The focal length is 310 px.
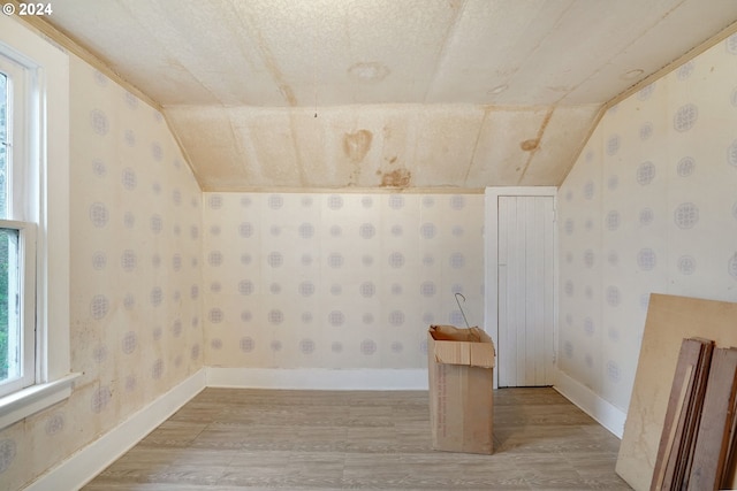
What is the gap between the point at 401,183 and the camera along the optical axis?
2562 mm

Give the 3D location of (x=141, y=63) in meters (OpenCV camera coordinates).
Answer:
(-1.22, -0.98, 1.65)

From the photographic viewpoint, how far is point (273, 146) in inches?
92.1

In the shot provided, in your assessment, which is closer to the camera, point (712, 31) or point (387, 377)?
point (712, 31)

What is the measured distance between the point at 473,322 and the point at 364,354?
971mm

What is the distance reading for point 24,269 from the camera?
51.3 inches

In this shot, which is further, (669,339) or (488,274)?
(488,274)

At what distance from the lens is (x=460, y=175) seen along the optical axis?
2.52 metres

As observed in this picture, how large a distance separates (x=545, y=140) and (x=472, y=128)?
1.88ft

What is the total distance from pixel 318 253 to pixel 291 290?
39 centimetres

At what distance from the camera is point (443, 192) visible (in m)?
2.60

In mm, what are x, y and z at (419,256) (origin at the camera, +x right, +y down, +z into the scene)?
(437, 98, 2617)

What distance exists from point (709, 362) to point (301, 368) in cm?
246

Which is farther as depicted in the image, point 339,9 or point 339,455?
point 339,455

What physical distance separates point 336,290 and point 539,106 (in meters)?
2.04

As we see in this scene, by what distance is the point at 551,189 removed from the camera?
2.58 m

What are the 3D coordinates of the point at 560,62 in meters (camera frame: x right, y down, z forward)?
(1.02, -0.98, 1.63)

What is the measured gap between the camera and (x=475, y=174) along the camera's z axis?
99.0 inches

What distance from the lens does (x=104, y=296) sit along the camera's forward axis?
166 cm

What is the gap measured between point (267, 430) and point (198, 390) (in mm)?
905

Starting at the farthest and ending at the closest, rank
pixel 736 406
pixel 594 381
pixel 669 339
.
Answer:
pixel 594 381 → pixel 669 339 → pixel 736 406

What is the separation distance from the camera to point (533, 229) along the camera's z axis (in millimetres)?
2596

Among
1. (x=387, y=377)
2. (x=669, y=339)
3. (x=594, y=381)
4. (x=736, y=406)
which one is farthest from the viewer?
(x=387, y=377)
